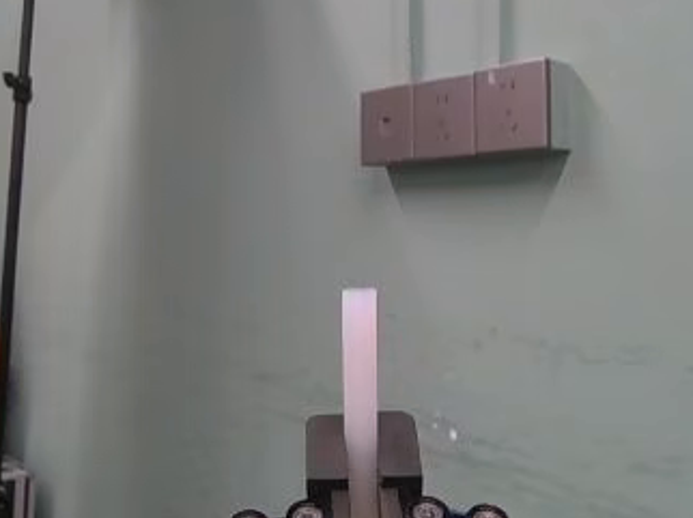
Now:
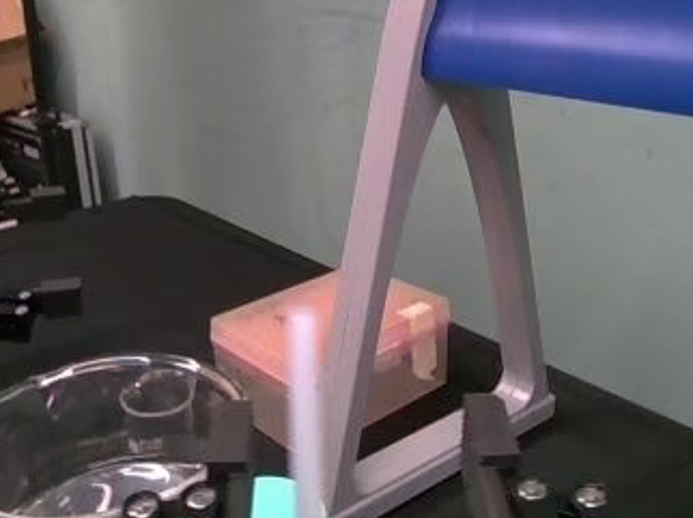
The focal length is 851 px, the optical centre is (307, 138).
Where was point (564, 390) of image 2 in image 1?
out of view
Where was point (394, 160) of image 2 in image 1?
out of view
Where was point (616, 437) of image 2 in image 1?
out of view
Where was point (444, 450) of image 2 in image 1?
out of view
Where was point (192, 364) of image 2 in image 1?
out of view
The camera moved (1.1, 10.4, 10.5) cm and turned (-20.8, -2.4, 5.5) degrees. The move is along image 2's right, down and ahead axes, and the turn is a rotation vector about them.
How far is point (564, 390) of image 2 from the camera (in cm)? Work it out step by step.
Same point in image 1: out of view, so can't triangulate
Depth ≈ 48.9 cm
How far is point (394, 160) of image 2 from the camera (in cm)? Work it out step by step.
Same point in image 1: out of view, so can't triangulate
Depth ≈ 36.0 cm
